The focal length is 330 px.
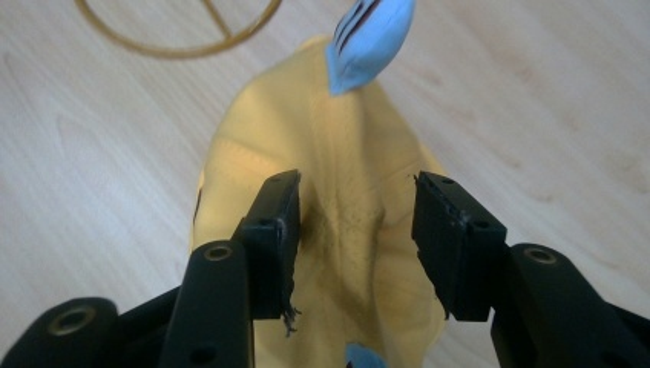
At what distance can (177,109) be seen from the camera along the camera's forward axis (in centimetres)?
23.0

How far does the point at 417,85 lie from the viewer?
0.251 meters

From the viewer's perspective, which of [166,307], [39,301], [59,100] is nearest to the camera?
[166,307]

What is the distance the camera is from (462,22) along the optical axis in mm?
265

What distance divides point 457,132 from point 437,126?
0.051ft

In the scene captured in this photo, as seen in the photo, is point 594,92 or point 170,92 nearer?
point 170,92

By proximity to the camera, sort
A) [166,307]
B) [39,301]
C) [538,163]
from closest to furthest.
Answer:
[166,307] < [39,301] < [538,163]

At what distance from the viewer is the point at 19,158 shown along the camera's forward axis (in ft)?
0.702

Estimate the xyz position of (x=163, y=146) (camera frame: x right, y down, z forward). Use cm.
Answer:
(-10.9, -2.5, 22.4)

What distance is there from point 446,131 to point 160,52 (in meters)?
0.215

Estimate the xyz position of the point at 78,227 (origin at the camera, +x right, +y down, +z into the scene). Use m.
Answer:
(-0.156, 0.028, 0.210)

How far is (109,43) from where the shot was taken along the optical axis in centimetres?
23.4

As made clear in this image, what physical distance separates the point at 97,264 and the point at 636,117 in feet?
1.338

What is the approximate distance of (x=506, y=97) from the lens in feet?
0.839

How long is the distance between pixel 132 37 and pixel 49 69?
0.191 feet

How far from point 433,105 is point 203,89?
0.167 m

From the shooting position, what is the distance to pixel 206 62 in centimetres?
23.8

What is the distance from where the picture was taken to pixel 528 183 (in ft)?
0.801

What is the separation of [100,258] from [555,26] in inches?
14.98

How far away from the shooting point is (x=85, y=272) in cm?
20.5

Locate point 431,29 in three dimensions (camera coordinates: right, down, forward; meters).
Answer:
(0.084, -0.121, 0.261)

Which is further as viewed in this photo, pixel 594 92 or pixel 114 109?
pixel 594 92

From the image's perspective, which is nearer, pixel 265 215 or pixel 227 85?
pixel 265 215
